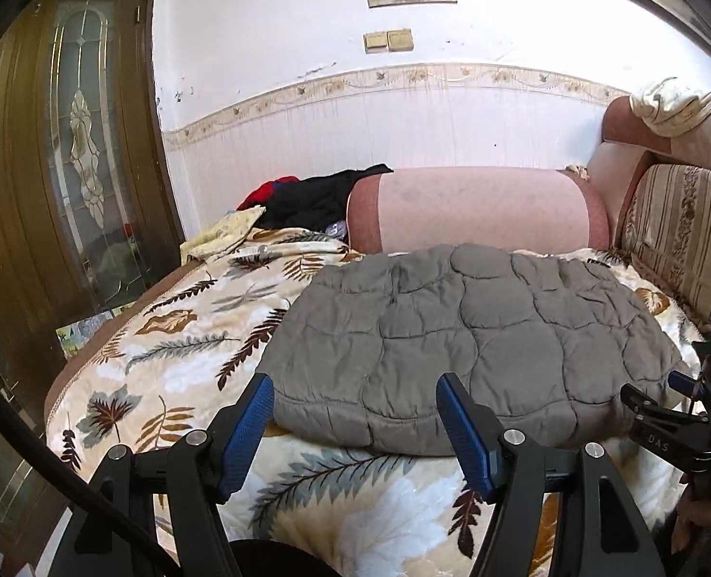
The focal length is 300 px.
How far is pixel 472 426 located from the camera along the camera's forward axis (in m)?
0.077

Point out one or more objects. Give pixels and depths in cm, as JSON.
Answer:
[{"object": "pink bolster", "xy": [478, 208], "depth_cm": 73.4}]

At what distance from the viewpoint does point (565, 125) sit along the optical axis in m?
0.768

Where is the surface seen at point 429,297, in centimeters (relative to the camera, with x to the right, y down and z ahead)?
(9.0, 1.1, 35.0)

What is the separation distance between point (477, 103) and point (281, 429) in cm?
110.2

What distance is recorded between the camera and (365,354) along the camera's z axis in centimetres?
30.0

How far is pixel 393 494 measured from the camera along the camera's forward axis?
0.232 metres

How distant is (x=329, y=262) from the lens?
757 mm

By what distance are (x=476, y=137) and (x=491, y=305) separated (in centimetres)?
85.5

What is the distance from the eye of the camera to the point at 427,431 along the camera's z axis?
0.231 meters

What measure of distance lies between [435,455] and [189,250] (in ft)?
3.228

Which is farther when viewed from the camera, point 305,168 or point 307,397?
point 305,168

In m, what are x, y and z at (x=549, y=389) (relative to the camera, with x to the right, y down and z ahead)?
(0.178, 0.090, 0.216)

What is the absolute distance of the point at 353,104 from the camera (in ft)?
3.053

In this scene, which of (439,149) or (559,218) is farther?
(439,149)

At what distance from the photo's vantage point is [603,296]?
31.1 centimetres

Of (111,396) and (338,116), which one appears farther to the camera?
(338,116)

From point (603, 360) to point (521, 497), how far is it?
0.929ft
